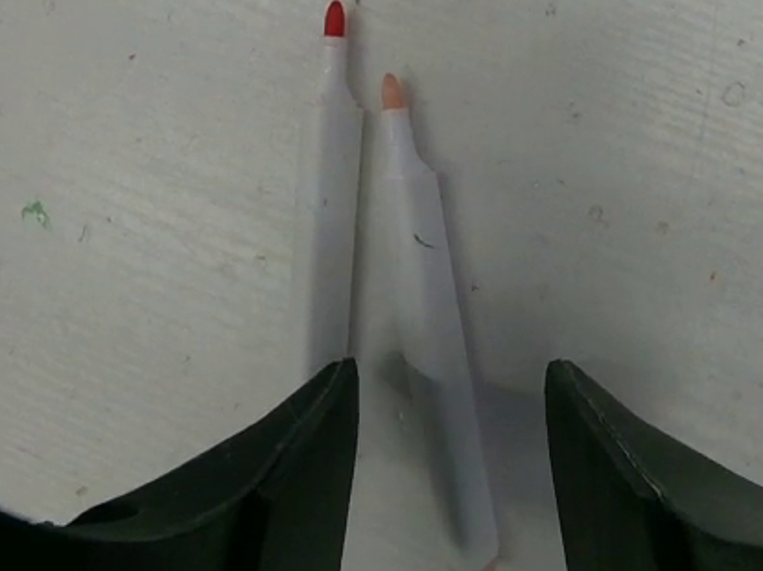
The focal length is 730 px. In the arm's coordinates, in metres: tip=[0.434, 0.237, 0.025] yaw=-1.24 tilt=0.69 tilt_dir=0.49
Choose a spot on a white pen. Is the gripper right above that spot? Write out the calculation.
White pen: at (432, 339)
Where the gripper would land: (452, 340)
Offset right in the image: about -0.004 m
Offset up in the image: about 0.000 m
Image right, in the arm's axes = (cos(yaw), sin(yaw)) = (cos(-1.24), sin(-1.24)) = (0.325, -0.946)
Image up, in the arm's axes = (-sin(yaw), cos(yaw)) = (0.946, 0.325)
Move = offset right * image right + offset up * image up = -0.004 * (0.325, -0.946) + 0.000 * (0.946, 0.325) = (-0.001, 0.004) m
Goal = tip + move = (0.434, 0.237) + (-0.001, 0.004) = (0.433, 0.241) m
Length of the move = sqrt((-0.001)^2 + 0.004^2) = 0.004 m
Lined up (within 0.02 m)? 0.004 < 0.02, so yes
